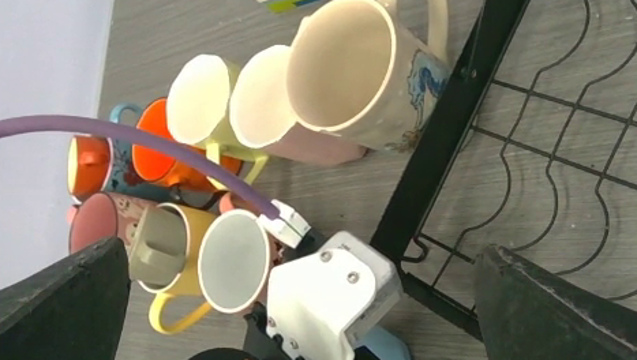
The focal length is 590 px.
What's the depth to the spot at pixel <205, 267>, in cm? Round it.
49
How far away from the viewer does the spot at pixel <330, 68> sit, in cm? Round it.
43
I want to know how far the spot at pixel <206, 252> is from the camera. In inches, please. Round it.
19
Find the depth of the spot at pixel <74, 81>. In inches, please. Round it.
35
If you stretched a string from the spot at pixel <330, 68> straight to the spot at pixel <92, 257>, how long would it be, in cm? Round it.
32
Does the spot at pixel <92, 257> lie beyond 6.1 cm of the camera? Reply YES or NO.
YES
